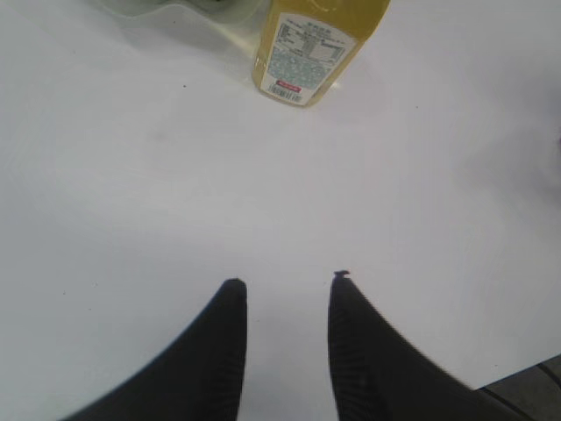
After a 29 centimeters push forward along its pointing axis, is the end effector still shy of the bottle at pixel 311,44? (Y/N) N
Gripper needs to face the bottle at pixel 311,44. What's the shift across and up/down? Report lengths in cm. right: 1.4; up: 6.6
